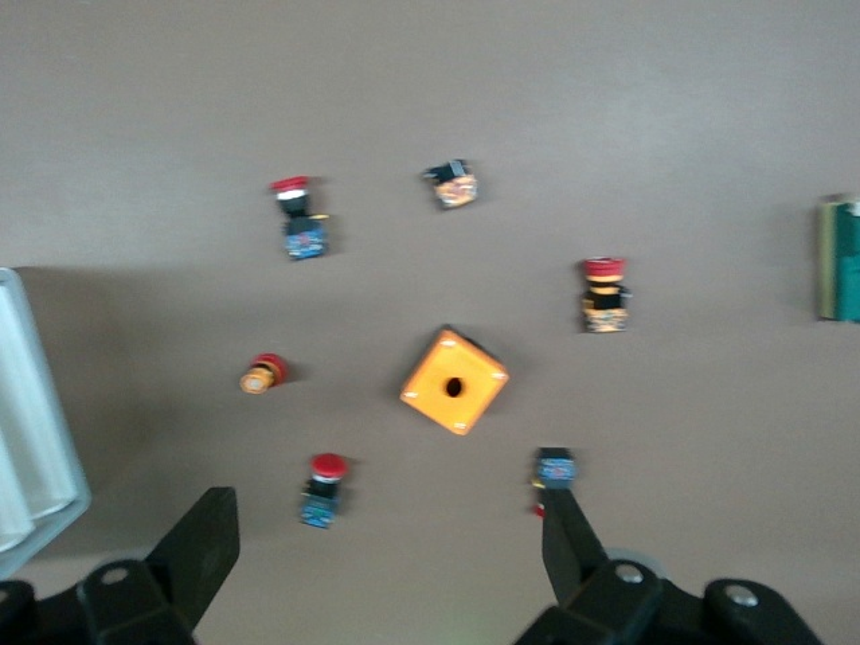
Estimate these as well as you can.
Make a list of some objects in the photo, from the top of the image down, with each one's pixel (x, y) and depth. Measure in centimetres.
1. small toy figurine: [454, 184]; 49.7 cm
2. small toy figurine: [305, 234]; 51.0 cm
3. small toy figurine: [604, 301]; 52.6 cm
4. small toy figurine: [266, 371]; 54.1 cm
5. yellow cube: [456, 380]; 51.5 cm
6. small toy figurine: [556, 468]; 57.0 cm
7. white plastic tray: [43, 489]; 57.3 cm
8. small toy figurine: [320, 493]; 57.8 cm

